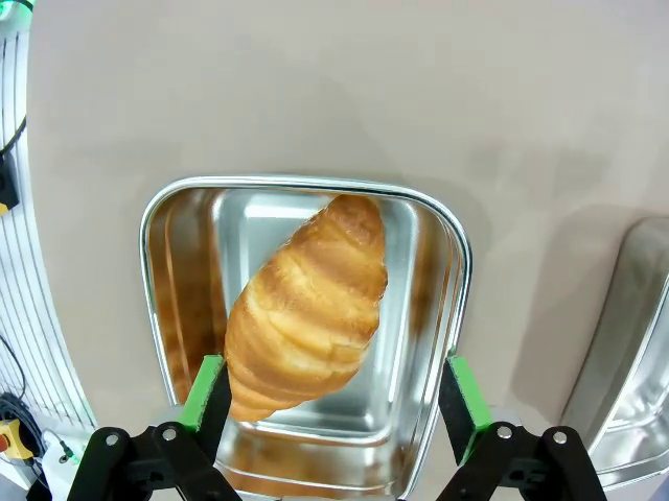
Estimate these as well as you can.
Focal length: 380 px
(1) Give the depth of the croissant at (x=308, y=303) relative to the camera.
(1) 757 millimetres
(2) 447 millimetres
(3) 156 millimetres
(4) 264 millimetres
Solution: 3
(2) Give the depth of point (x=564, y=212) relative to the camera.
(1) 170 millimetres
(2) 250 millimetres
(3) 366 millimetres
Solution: 1
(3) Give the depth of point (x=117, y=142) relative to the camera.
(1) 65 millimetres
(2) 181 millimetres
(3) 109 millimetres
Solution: 2
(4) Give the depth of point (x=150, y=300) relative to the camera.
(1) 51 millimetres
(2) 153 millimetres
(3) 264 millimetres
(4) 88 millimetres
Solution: 2
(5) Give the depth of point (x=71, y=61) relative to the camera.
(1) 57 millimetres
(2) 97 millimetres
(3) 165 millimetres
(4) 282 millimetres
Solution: 3
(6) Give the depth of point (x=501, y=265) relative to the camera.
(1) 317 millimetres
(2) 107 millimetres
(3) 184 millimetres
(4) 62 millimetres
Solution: 3
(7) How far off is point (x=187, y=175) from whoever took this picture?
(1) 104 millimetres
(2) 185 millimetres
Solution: 2
